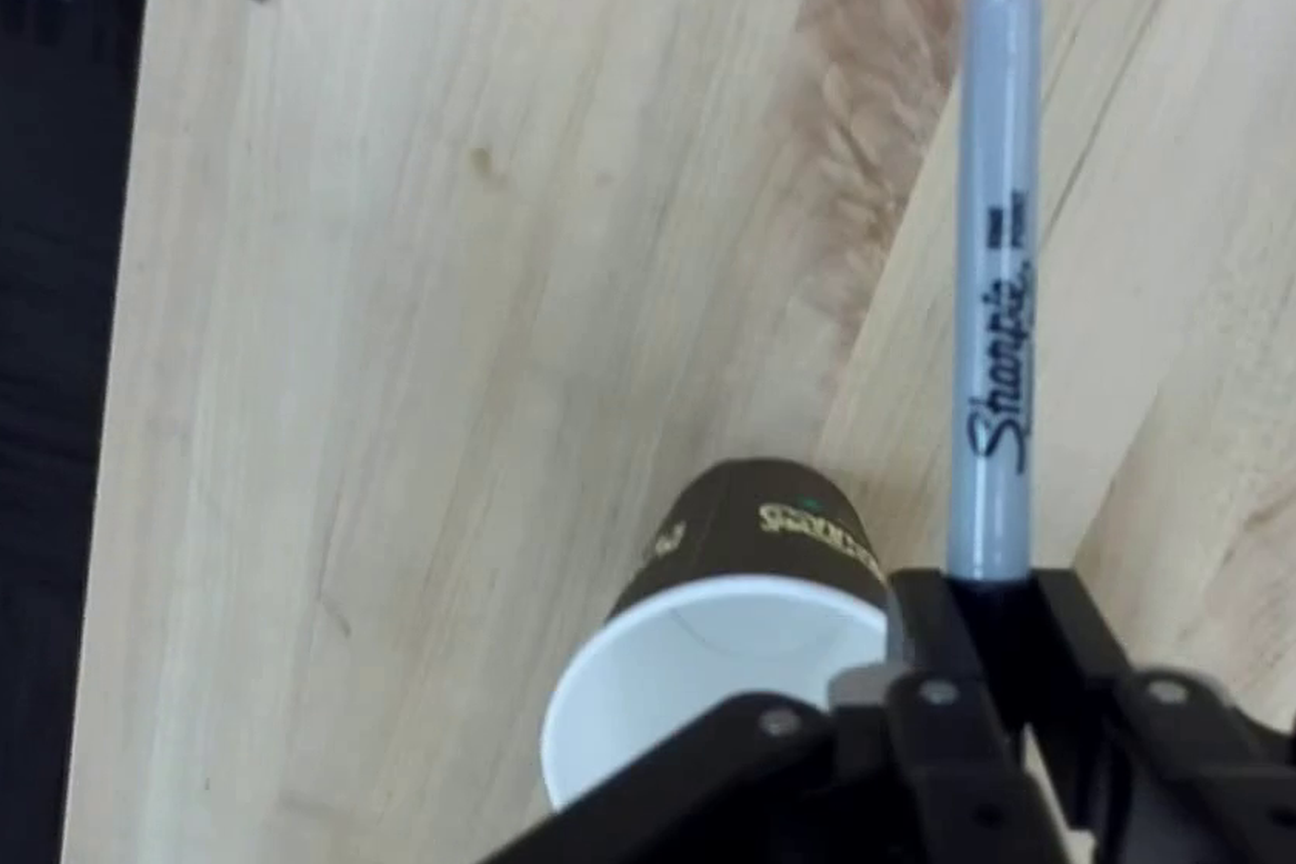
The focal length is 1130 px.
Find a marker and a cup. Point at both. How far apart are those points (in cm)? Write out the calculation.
Marker: at (995, 286), depth ≈ 15.7 cm
Cup: at (772, 516), depth ≈ 27.6 cm
Offset across the image ≈ 4.4 cm
Depth offset = 27.6 - 15.7 = 11.9 cm
Total distance = √(offset across the image² + depth offset²) = √(4.4² + 11.9²) = 12.7 cm
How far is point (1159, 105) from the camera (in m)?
0.29
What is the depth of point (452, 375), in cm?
31.7
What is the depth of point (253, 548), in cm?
33.9
